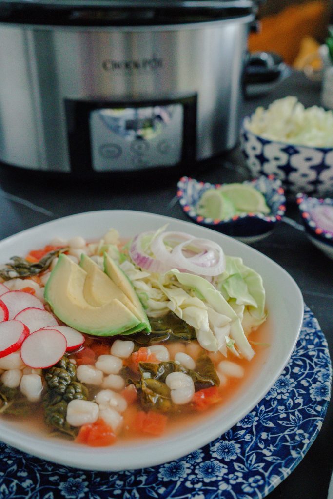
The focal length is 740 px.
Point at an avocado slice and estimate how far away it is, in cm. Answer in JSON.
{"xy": [78, 306], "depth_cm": 49.3}
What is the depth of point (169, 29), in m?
0.643
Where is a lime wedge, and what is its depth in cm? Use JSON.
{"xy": [245, 198], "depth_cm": 67.0}
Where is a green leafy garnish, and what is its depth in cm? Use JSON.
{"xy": [158, 383], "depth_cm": 46.7}
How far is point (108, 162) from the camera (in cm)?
69.2
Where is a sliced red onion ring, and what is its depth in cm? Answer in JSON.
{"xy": [179, 254], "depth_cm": 52.6}
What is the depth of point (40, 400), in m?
0.456
